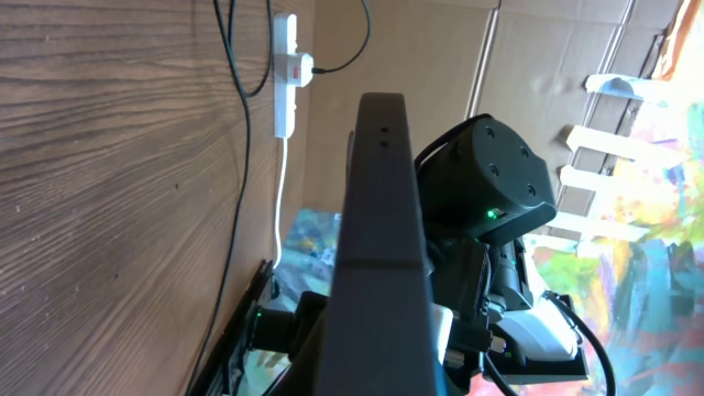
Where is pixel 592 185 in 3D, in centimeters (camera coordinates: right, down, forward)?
(68.1, -3.9, 100.9)

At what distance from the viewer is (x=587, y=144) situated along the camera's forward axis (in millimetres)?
964

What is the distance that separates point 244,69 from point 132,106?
230 mm

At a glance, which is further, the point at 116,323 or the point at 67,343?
the point at 116,323

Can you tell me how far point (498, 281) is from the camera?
0.829 ft

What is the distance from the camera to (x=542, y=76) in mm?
899

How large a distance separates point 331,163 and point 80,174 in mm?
815

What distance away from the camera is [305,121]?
0.927 metres

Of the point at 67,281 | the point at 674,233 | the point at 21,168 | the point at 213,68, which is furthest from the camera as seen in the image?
the point at 674,233

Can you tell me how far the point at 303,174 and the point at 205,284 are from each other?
2.025 ft

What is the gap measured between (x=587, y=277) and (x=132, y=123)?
1290 mm

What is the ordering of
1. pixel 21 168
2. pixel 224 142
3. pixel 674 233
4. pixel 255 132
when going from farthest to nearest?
1. pixel 674 233
2. pixel 255 132
3. pixel 224 142
4. pixel 21 168

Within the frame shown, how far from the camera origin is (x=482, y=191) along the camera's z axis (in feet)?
0.606

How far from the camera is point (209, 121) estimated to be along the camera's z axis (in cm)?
37.7

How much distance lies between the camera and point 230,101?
1.391 ft

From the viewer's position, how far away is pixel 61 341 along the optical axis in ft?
0.705

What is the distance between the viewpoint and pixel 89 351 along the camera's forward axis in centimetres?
24.1

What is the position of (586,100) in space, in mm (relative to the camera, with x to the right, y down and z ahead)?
(607, -255, 920)

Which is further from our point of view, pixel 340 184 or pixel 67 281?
pixel 340 184

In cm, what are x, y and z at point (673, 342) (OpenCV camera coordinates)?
(106.7, 47.8, 117.7)

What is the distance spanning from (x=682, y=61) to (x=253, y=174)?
1.064m

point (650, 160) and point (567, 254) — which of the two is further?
point (567, 254)

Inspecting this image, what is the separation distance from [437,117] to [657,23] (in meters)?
0.553
